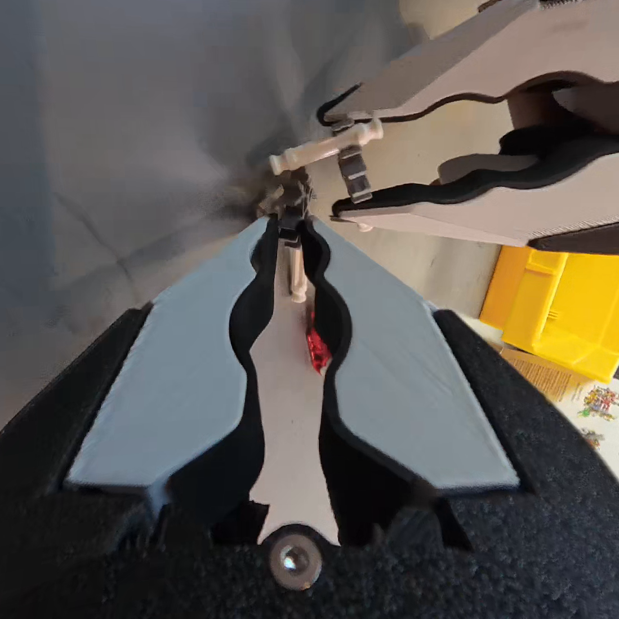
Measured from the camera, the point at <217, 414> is 75 mm away.
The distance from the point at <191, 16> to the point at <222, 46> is 12 mm.
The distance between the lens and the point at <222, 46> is 119 mm.
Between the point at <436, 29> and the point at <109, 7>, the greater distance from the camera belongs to the point at <436, 29>.
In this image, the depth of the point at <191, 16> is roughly 109 mm.
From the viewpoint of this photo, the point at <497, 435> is 74 mm away.
